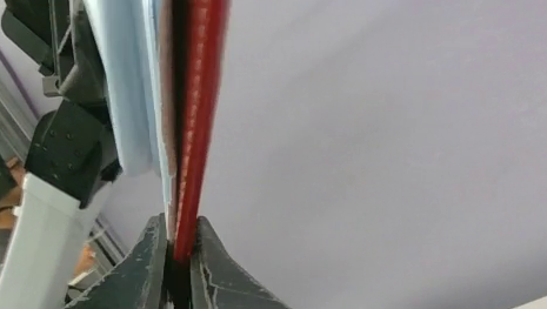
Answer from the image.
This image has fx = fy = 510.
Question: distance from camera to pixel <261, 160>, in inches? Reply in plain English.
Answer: 28 inches.

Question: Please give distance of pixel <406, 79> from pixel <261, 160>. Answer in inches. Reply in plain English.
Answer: About 8 inches, straight-line.

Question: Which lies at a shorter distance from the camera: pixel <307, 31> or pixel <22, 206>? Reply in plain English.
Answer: The closer one is pixel <22, 206>.

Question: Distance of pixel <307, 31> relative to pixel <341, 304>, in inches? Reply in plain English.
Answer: About 15 inches, straight-line.

